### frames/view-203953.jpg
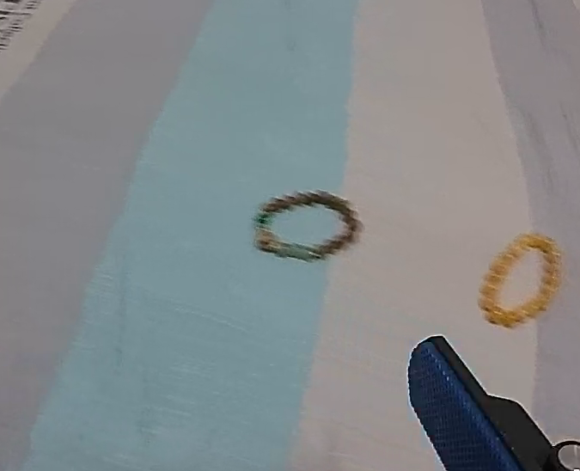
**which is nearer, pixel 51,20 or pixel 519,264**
The nearer one is pixel 519,264.

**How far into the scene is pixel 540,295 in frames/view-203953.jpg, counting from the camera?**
It's roughly 33.4 cm from the lens.

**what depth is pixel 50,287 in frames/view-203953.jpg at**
Roughly 31.4 cm from the viewpoint.

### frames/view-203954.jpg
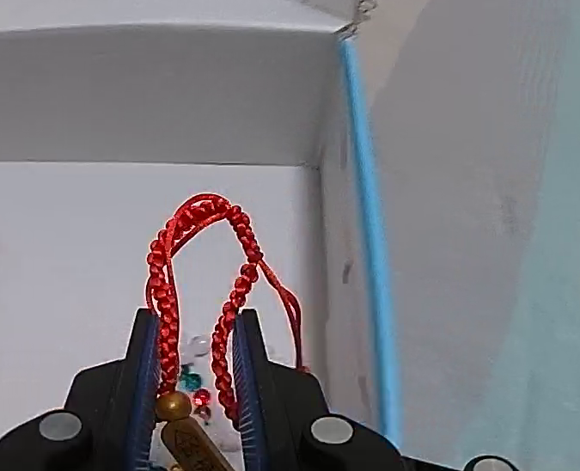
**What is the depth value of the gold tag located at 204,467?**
Its depth is about 11.1 cm.

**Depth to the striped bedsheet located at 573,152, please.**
39.7 cm.

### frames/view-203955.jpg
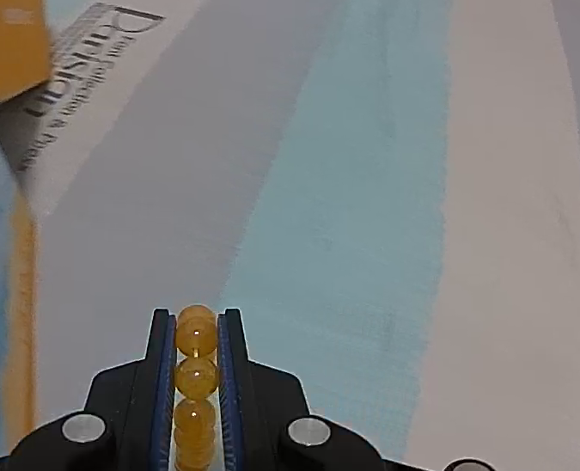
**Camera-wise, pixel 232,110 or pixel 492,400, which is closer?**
The nearer one is pixel 492,400.

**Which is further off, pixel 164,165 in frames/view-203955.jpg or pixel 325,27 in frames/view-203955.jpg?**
Pixel 325,27 in frames/view-203955.jpg is more distant.

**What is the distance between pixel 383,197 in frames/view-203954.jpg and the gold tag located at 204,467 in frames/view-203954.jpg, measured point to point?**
That's roughly 27.2 cm.

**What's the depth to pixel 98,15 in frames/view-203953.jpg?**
I'd estimate 47.7 cm.

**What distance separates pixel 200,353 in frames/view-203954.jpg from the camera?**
29.2 cm or so.

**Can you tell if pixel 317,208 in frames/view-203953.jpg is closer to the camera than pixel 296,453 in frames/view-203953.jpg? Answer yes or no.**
no

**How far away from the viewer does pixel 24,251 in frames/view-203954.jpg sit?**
The depth is 31.5 cm.

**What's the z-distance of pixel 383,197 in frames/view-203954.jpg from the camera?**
About 35.8 cm from the camera.

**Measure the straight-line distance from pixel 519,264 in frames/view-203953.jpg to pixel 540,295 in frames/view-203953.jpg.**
My estimate is 2.7 cm.

